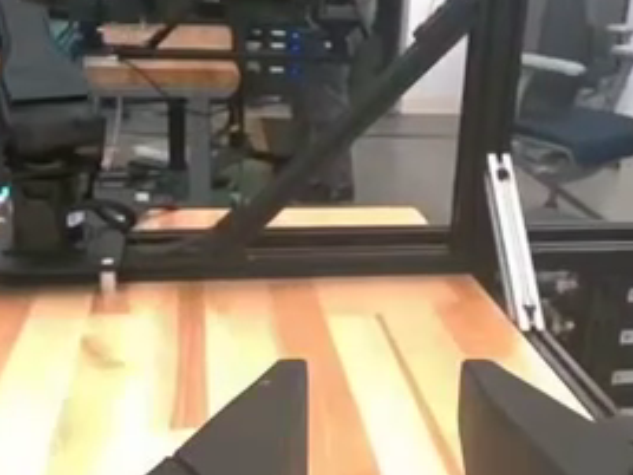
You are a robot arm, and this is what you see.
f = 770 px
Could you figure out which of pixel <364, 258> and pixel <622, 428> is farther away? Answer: pixel <364, 258>
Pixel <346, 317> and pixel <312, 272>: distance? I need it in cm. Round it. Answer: 8 centimetres
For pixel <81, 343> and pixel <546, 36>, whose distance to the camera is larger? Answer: pixel <546, 36>
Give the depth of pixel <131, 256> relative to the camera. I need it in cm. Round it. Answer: 63 centimetres
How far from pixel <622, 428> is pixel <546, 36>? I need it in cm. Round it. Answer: 264 centimetres
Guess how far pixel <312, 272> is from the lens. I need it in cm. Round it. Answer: 65 centimetres
